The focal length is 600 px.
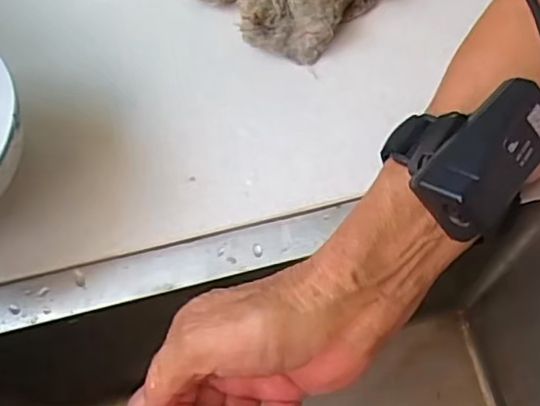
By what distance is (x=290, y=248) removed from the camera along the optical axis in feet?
1.025

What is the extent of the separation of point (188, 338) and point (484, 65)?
186 millimetres

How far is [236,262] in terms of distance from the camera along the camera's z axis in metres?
0.312

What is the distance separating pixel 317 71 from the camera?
342mm

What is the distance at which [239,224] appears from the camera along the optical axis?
318mm

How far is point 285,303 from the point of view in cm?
25.7

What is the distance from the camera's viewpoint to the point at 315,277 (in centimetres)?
26.0

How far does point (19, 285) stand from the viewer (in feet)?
1.039

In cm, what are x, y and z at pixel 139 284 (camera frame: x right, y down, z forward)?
(-6.4, 4.0, 31.3)

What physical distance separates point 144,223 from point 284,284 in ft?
0.297

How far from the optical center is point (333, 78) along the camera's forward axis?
340 mm

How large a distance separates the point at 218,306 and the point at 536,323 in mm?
210

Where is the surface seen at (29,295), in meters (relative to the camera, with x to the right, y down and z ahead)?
(-0.118, 0.045, 0.315)

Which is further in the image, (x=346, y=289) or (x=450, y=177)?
(x=346, y=289)

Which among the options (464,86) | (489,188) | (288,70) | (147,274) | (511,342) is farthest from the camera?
(511,342)

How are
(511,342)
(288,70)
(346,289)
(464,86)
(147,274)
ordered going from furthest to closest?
(511,342) > (288,70) > (147,274) > (464,86) > (346,289)

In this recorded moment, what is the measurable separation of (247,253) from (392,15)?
6.76 inches

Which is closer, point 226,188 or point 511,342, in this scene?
point 226,188

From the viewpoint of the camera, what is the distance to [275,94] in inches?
13.37

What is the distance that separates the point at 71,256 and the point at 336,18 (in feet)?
0.630

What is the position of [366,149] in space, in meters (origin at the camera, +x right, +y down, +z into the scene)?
(0.053, -0.030, 0.327)

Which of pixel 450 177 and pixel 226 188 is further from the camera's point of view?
pixel 226 188
